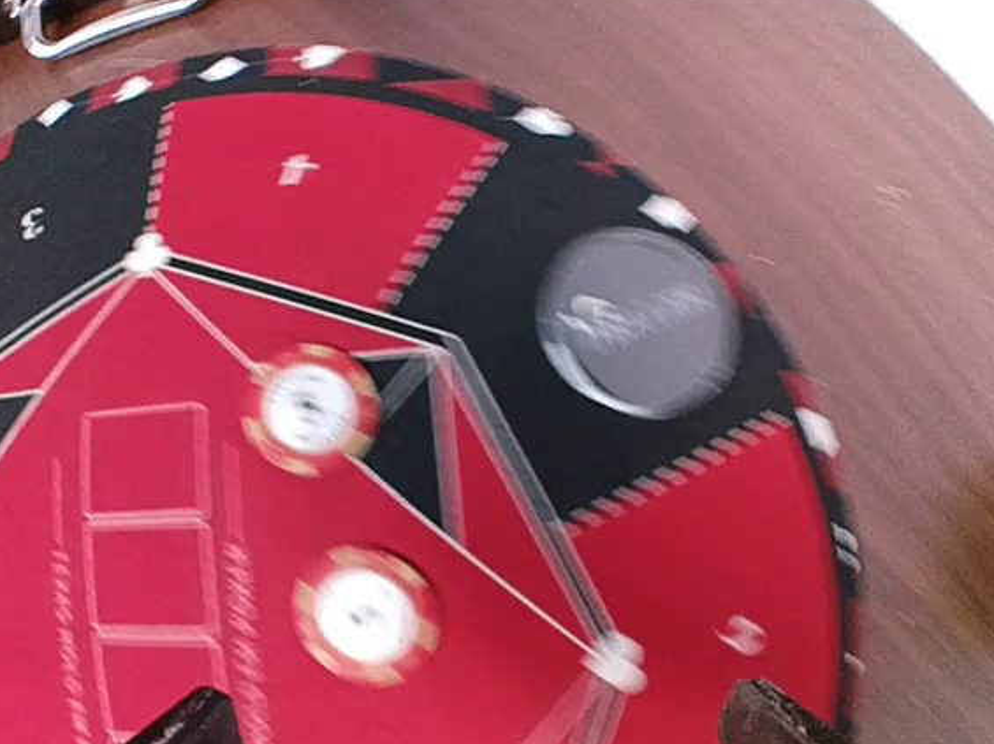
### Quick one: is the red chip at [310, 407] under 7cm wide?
yes

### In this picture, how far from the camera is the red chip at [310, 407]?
17.8cm

